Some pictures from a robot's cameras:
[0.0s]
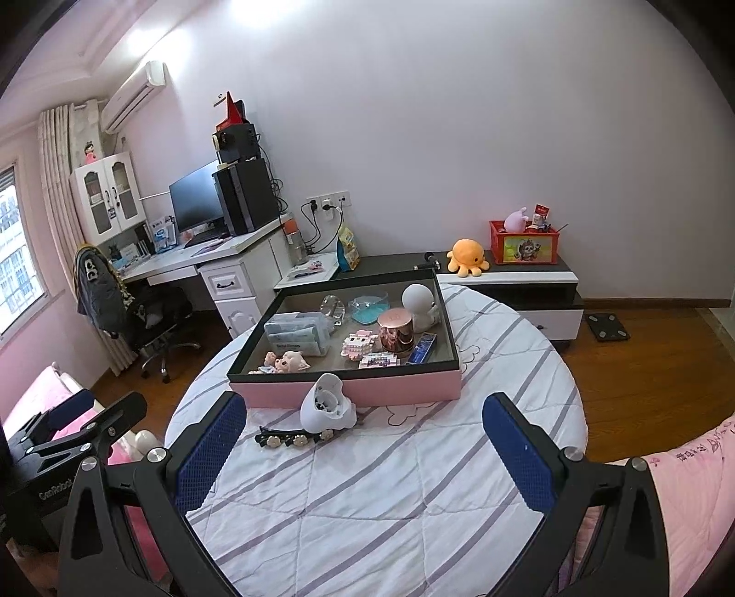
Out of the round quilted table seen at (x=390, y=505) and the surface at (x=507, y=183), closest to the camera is the round quilted table seen at (x=390, y=505).
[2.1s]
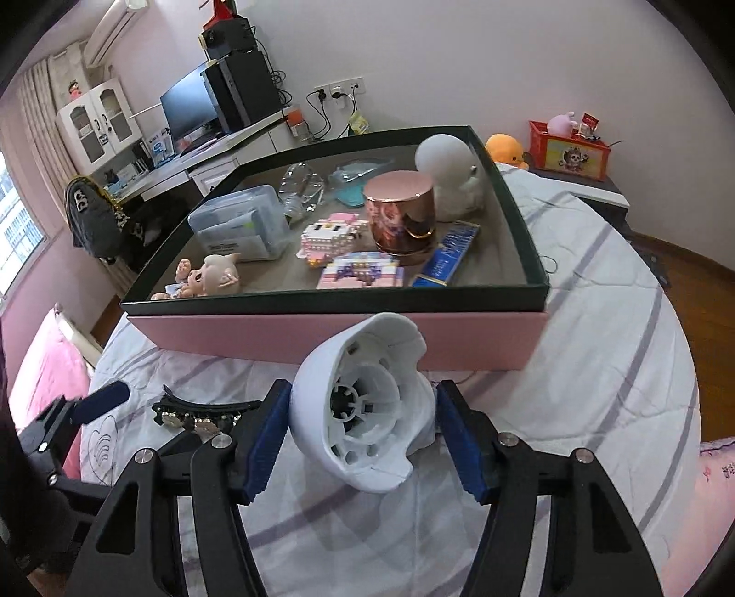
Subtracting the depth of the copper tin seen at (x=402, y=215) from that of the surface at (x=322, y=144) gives 0.11 m.
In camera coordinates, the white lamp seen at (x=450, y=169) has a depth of 0.17 m.
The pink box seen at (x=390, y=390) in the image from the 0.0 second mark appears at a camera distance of 0.30 m.
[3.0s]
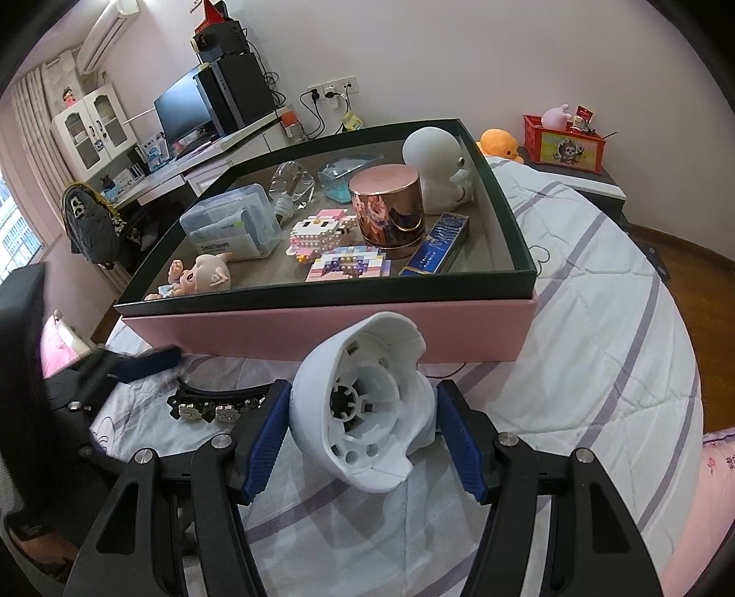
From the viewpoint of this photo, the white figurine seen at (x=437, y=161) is 0.17 m away.
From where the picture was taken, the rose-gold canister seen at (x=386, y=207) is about 0.16 m away.
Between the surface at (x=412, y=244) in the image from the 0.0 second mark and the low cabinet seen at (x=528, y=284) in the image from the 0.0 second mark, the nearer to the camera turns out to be the low cabinet seen at (x=528, y=284) in the image from the 0.0 second mark.
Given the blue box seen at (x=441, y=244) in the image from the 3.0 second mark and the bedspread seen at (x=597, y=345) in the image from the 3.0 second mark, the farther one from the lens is the blue box.
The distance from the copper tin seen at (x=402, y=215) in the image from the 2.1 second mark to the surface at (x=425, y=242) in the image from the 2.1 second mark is 0.03 m.
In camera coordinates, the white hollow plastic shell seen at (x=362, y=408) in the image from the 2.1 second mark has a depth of 0.10 m.
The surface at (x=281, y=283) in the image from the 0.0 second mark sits 1.41 m from the camera.
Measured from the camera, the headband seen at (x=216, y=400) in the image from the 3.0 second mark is 0.15 m away.
